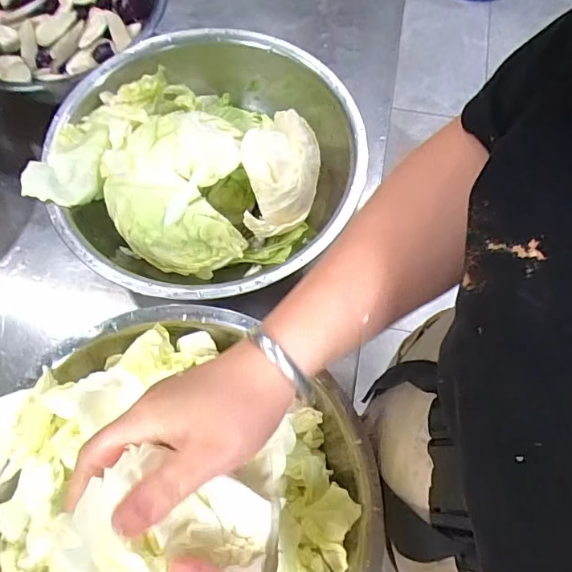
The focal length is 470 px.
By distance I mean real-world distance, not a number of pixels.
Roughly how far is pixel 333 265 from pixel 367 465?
18.9 centimetres

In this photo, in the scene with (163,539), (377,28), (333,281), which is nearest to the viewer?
(163,539)

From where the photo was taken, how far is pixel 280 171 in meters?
0.497

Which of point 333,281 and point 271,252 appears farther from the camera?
point 271,252

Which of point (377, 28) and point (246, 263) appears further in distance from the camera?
point (377, 28)

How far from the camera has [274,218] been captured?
530 millimetres

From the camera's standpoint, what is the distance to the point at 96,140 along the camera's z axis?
1.648ft

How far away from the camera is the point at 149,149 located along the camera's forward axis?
1.587 feet

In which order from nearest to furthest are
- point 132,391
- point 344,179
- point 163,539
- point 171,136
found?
point 163,539 → point 132,391 → point 171,136 → point 344,179

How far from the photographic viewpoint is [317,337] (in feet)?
0.923

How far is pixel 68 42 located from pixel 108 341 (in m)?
0.413

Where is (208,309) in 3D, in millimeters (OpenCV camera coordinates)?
(-72, 22, 442)

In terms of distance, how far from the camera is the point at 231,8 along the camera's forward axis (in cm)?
77.3

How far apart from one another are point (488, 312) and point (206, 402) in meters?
0.148

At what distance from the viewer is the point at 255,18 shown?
76.2 cm

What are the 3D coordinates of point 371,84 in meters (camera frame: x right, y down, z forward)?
(0.123, -0.290, 0.683)

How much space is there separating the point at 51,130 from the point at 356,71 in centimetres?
42.9

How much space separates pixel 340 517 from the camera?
395mm

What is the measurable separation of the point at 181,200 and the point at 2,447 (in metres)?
0.269

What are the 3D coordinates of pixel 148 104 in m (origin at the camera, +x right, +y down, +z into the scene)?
(-0.155, -0.205, 0.534)

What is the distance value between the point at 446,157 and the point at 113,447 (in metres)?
0.270

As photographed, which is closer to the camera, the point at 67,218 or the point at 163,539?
the point at 163,539

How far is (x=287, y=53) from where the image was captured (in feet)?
1.865
